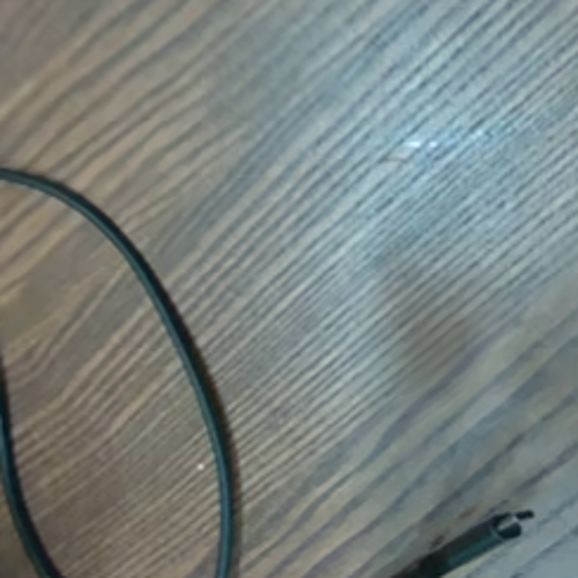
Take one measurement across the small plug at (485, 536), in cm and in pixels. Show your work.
Real size ≈ 3.8 cm
Edge pixels: (423, 570), (531, 512)
Size in pixels = √((531 − 423)² + (570 − 512)²) = 123 px
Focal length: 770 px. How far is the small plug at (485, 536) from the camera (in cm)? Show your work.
Distance = focal length × real size ÷ size in pixels = 770 × 3.8 ÷ 123 = 23.8 cm
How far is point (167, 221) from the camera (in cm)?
25.3
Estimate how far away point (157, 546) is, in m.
0.26
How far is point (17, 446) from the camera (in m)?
0.27
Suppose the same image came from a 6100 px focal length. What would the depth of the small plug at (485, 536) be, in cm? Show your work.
Distance = focal length × real size ÷ size in pixels = 6100 × 3.8 ÷ 123 = 188.5 cm
